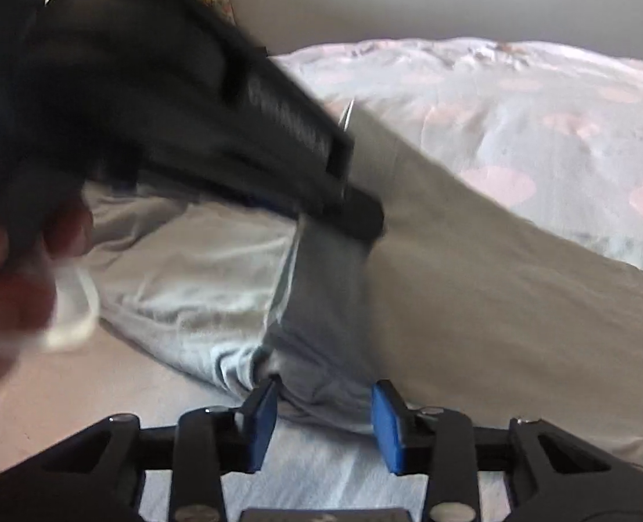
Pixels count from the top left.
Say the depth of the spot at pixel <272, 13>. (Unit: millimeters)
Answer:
1841
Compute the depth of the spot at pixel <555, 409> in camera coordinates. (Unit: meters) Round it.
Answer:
0.16
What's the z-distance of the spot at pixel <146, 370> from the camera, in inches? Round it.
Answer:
10
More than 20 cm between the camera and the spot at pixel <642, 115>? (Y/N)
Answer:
Y.
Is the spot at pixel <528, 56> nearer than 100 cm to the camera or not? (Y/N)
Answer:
Y.
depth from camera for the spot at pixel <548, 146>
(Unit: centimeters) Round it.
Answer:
38
